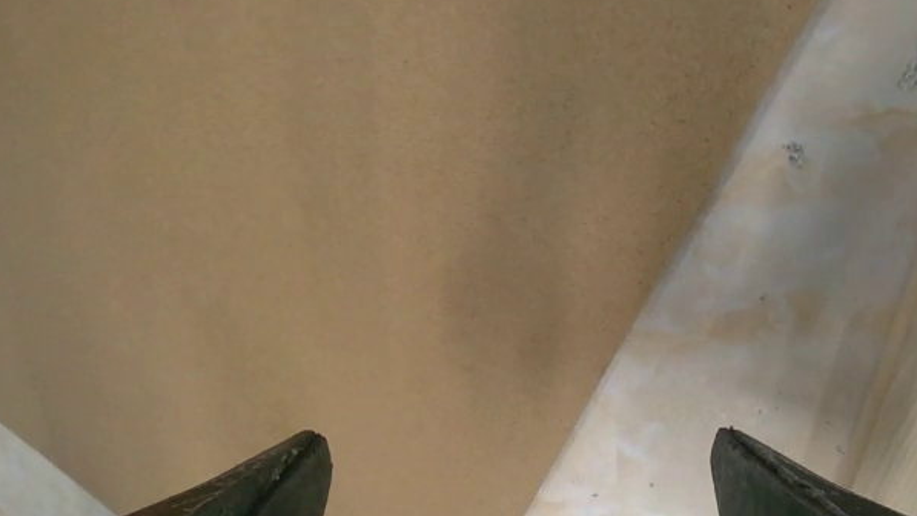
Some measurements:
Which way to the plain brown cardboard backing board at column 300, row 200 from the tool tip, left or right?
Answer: left
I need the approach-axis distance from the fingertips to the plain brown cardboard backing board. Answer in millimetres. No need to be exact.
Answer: 81
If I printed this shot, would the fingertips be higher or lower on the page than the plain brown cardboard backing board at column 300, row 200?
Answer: lower
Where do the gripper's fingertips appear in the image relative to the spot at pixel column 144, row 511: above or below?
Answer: above
